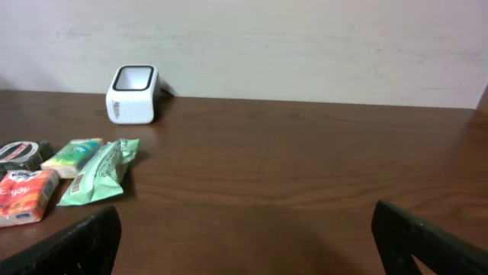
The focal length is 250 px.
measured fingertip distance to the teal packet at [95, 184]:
27.0 centimetres.
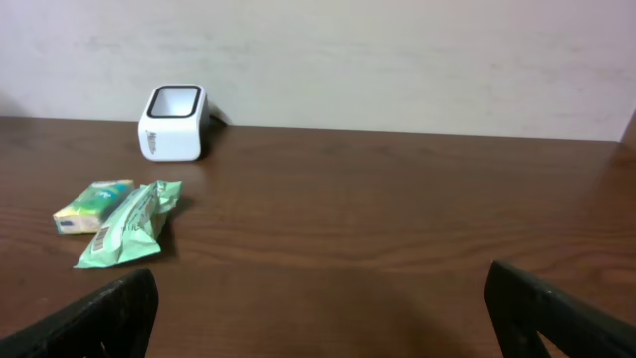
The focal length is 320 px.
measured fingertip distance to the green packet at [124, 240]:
27.0 centimetres.
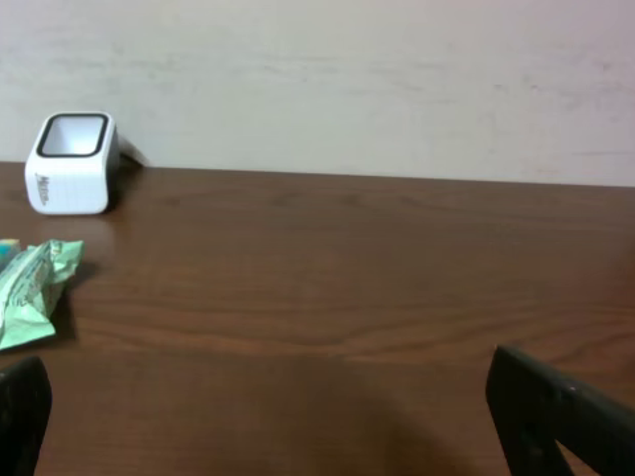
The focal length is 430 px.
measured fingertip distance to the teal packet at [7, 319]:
27.0 centimetres.
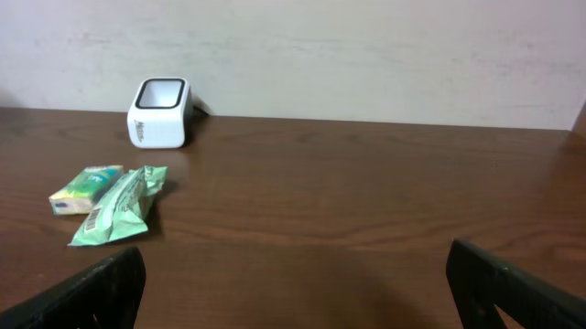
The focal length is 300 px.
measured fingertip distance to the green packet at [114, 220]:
27.0 centimetres.
